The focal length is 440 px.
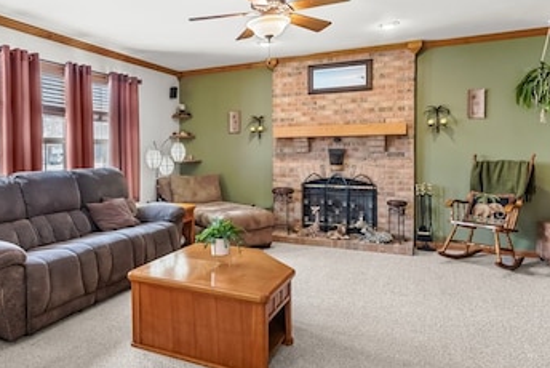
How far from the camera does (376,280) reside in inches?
168

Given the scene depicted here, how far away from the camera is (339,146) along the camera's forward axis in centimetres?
586

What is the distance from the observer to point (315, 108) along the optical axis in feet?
19.2

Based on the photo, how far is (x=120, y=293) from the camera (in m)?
3.56

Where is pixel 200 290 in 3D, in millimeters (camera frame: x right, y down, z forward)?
(-430, 584, 2450)

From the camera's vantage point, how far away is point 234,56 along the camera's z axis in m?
5.66

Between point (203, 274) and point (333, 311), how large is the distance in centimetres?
124

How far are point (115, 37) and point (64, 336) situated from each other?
3101 mm

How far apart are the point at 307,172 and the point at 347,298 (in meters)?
2.51

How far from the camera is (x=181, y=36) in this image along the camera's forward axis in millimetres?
4475

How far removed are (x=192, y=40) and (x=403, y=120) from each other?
2674mm

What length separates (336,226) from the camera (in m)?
5.90

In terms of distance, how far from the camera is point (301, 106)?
5903 millimetres

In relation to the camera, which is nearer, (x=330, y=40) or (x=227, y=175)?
(x=330, y=40)

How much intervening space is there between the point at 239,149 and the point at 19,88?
3293 millimetres

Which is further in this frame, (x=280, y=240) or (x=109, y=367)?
(x=280, y=240)

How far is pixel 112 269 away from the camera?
336 cm

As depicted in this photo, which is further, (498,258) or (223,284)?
(498,258)

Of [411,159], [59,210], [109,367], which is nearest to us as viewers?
[109,367]

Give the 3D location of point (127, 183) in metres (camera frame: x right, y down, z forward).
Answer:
(-1.72, -0.01, 4.83)

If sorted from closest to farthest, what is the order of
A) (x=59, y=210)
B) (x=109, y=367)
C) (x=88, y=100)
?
(x=109, y=367) → (x=59, y=210) → (x=88, y=100)

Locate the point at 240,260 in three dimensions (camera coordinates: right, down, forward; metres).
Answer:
(-0.25, 0.50, 2.98)

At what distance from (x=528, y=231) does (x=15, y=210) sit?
518cm
